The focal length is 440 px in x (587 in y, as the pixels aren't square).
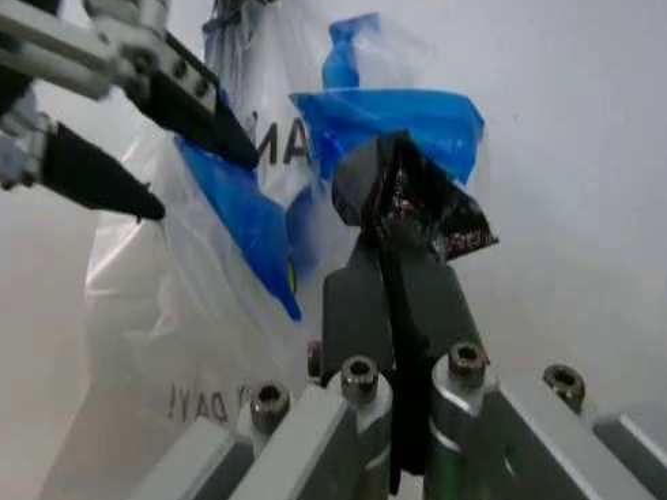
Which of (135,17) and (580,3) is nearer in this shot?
(135,17)

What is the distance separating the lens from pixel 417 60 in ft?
1.29

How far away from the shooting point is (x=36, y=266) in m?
0.49

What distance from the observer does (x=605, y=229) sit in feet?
1.29

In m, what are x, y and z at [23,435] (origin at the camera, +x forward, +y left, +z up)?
(0.534, 0.381, -0.171)

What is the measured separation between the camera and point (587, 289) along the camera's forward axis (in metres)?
0.41

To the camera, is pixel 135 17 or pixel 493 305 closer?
pixel 135 17

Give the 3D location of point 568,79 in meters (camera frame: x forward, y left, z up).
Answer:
(0.379, -0.202, 0.110)

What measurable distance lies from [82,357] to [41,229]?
0.381ft

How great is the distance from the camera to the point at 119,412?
0.40 m

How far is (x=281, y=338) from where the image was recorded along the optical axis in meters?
0.38

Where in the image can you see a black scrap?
(414, 209)

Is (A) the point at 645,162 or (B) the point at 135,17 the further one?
(A) the point at 645,162

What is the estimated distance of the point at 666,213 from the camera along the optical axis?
1.262 feet

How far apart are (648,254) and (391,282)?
1.254 feet

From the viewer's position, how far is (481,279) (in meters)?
0.42

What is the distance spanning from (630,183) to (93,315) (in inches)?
18.81

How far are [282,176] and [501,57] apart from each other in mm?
210
